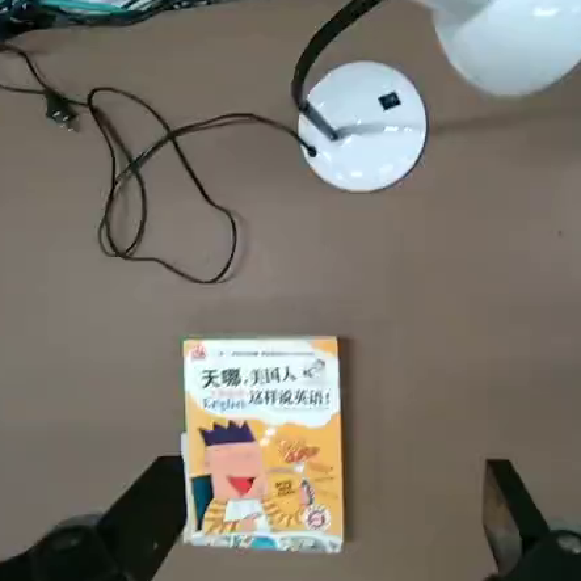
Question: Imagine looking back at the camera from the far side of the scene. Would the white desk lamp at 362,144 be on your left or right compared to the orange book at 260,440?
Answer: Left

Question: With only rightward moves allowed in the camera's view, which of the orange book at 260,440 or the white desk lamp at 362,144 should be moved to close the gap between them?
Answer: The orange book

